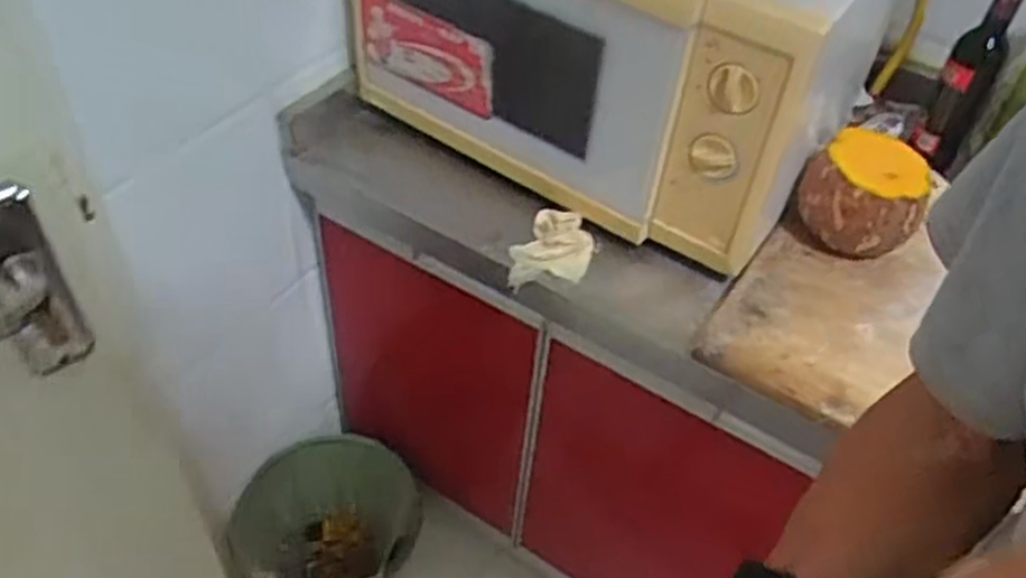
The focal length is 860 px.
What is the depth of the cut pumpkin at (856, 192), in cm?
91.2
